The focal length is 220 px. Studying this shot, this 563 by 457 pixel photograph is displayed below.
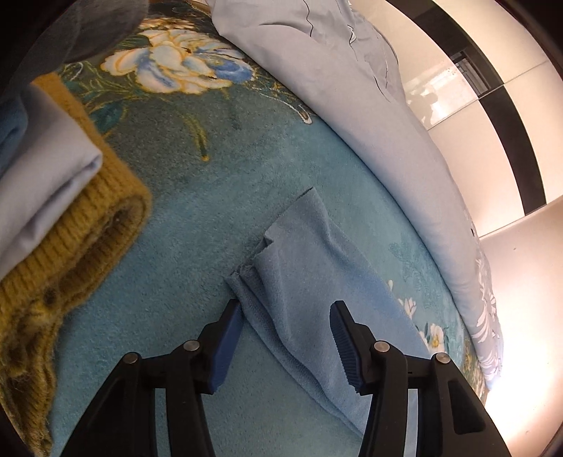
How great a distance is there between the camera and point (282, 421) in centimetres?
10.3

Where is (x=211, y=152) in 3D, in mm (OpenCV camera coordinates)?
(-55, -71, 142)

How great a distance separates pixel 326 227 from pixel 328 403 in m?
0.137

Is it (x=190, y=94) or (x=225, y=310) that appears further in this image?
(x=190, y=94)

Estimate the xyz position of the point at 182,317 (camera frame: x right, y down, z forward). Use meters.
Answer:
(-0.053, 0.036, 0.098)

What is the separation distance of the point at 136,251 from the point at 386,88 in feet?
2.692

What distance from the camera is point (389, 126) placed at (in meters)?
0.268

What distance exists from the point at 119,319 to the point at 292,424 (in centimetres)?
12.0

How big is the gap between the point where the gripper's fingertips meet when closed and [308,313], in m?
0.021

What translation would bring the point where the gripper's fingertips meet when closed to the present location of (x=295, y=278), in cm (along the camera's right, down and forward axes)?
(0.7, -1.4, 1.4)

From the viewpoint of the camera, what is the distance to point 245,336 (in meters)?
0.114

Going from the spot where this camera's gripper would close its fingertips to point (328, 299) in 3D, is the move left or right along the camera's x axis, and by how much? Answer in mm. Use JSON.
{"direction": "right", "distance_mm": 31}

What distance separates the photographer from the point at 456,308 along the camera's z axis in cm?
34.7

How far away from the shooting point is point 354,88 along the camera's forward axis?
24.5 cm

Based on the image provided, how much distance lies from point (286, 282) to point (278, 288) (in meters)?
0.012

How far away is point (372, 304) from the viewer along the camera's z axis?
17.6 cm

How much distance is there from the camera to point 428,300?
0.268m

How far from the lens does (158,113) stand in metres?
0.125

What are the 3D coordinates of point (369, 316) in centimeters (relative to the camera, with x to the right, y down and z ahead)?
(7.3, 6.0, 17.1)

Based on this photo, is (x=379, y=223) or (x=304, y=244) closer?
(x=304, y=244)

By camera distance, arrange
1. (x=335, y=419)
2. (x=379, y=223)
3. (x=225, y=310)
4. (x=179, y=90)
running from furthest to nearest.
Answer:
(x=379, y=223)
(x=179, y=90)
(x=335, y=419)
(x=225, y=310)

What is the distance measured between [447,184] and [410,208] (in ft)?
0.990

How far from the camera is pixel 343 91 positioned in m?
0.234

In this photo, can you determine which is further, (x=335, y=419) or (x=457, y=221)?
(x=457, y=221)

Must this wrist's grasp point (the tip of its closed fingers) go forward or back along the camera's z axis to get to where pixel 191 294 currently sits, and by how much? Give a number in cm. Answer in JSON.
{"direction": "back", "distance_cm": 2.6}

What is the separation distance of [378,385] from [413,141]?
44.4 cm

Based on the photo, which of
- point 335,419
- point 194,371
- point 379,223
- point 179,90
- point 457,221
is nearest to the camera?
point 194,371
